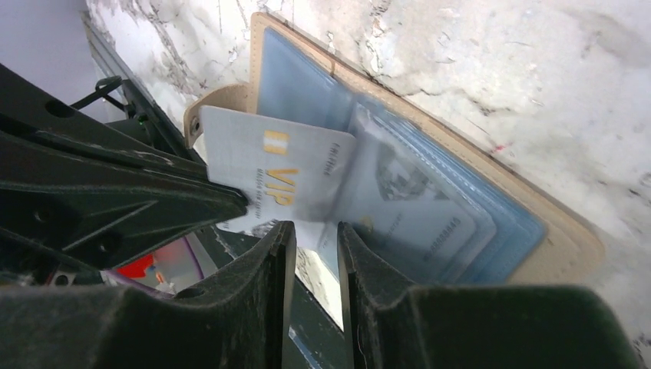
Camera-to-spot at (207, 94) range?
about 172 mm

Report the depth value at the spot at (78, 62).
about 534 mm

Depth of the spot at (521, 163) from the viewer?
about 91 mm

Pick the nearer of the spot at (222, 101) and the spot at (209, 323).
the spot at (209, 323)

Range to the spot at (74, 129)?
about 130 mm

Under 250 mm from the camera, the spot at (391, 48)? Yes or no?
yes

